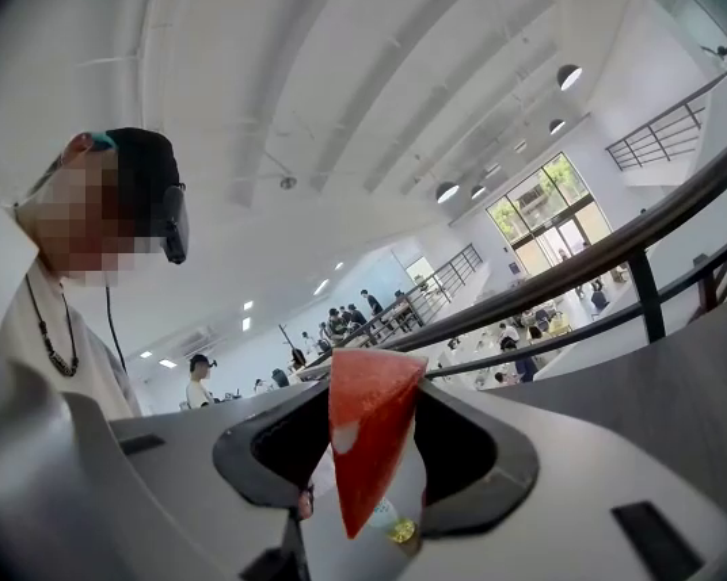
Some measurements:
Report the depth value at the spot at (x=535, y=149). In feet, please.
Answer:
Somewhere near 12.9 feet.
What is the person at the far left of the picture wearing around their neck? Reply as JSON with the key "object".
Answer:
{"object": "necklace"}
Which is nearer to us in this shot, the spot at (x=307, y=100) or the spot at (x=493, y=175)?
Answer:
It's the spot at (x=307, y=100).
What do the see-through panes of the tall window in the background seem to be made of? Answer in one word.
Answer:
Glass
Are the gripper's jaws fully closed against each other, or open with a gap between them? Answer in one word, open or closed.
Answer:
Open
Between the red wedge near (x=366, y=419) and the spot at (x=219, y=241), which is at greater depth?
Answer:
The spot at (x=219, y=241) is the farther one.
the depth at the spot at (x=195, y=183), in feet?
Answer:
Its depth is about 6.4 feet.
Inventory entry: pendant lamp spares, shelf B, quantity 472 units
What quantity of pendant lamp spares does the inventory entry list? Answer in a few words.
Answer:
472 units
